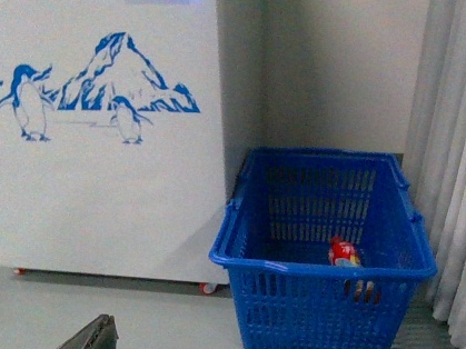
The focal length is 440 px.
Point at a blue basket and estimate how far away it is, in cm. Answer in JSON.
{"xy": [313, 317], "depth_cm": 75.5}
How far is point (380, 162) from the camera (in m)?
0.97
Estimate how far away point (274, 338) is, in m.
0.80
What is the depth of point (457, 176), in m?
0.83
